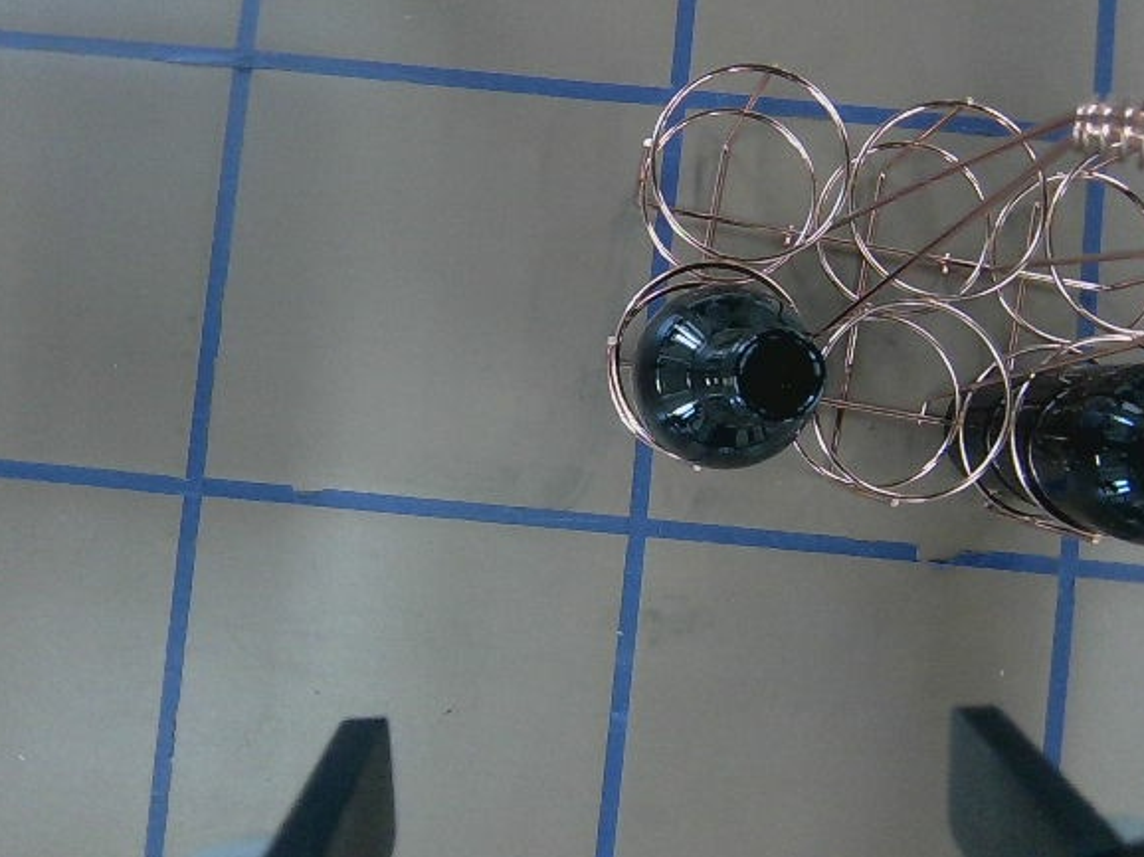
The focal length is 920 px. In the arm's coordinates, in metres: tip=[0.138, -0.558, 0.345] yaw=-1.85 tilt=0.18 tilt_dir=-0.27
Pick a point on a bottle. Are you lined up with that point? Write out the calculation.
Bottle: at (731, 367)
Going straight down, the gripper lands at: (623, 555)
Gap right in the image: about 0.026 m
Gap up in the image: about 0.074 m
Image right, in the arm's axes = (cos(yaw), sin(yaw)) = (cos(-1.85), sin(-1.85)) = (-0.276, -0.961)
Image up, in the arm's axes = (-sin(yaw), cos(yaw)) = (0.961, -0.276)
Move = gap right * image right + gap up * image up = 0.026 * (-0.276, -0.961) + 0.074 * (0.961, -0.276) = (0.064, -0.045) m
Goal = tip + move = (0.138, -0.558) + (0.064, -0.045) = (0.202, -0.603) m
Length of the move = sqrt(0.064^2 + (-0.045)^2) = 0.078 m
Lined up (within 0.02 m)? 0.078 >= 0.02, so no
